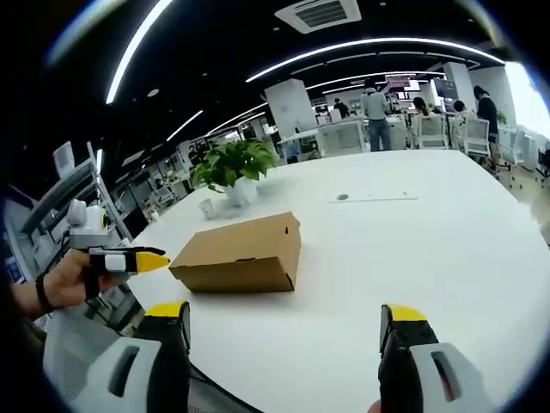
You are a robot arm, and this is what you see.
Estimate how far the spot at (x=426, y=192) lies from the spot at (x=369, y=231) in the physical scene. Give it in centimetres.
around 27.3 centimetres
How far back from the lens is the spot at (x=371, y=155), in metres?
around 0.904 metres
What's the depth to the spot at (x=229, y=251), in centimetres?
around 34.4 centimetres
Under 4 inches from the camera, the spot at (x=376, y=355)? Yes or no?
no
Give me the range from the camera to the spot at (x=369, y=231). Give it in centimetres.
around 40.2 centimetres
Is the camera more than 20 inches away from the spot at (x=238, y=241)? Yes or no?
no
